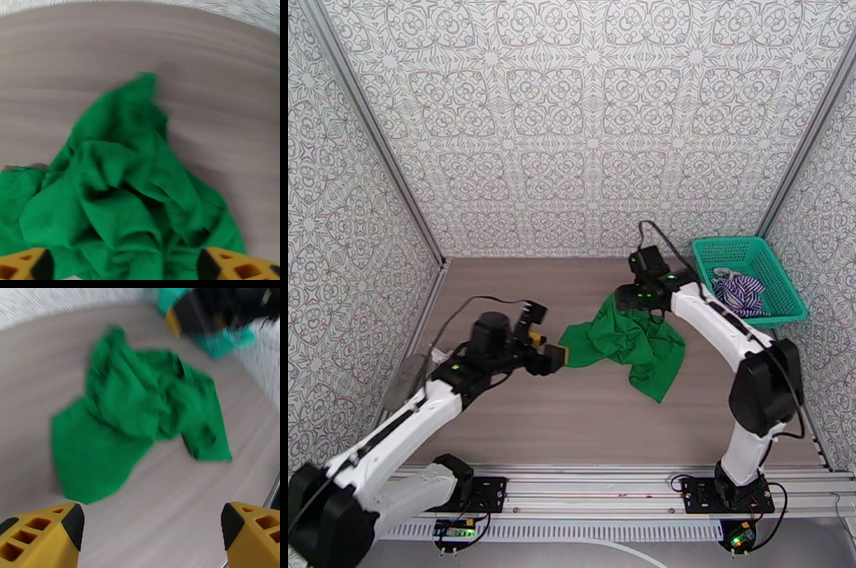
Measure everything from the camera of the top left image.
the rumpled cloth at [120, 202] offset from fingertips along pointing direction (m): 0.106
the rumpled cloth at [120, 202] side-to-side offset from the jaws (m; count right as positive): -0.011
